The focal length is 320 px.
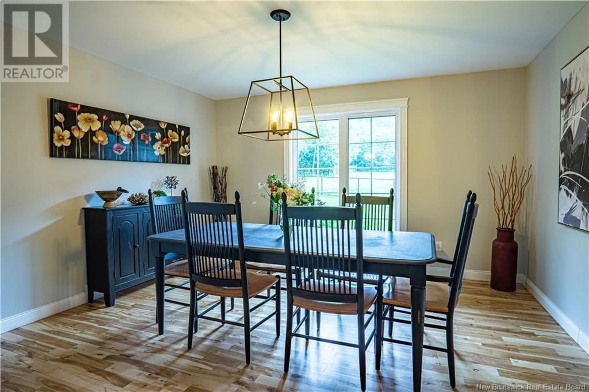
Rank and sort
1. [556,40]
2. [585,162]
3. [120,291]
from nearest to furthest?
[585,162], [556,40], [120,291]

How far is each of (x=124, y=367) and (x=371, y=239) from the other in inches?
76.8

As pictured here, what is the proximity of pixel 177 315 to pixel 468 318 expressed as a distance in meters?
2.64

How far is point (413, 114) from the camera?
4.12 meters

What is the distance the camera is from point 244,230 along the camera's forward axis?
113 inches

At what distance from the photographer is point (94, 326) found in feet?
9.11

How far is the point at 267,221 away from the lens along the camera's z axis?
4.99 metres

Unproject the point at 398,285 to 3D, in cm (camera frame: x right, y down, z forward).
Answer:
(75, 65, 235)

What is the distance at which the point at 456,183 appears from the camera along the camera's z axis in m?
3.99

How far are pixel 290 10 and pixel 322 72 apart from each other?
1479 mm

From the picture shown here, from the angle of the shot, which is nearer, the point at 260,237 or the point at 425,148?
the point at 260,237

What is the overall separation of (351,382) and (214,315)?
1506mm

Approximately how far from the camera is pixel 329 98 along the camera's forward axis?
4.53 m

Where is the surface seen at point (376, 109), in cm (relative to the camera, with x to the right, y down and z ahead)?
(108, -114, 427)

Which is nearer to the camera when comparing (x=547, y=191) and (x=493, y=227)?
(x=547, y=191)

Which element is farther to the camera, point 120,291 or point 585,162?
point 120,291

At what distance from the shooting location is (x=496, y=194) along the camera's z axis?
3.86m

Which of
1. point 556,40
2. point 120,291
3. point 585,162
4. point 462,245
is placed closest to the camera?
point 462,245

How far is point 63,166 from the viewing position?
3.10m

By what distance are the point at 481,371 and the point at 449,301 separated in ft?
1.89

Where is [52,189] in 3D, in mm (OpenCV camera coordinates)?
(-2240, -65, 3010)

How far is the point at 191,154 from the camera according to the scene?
4.75 m

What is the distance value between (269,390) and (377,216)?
1855 mm
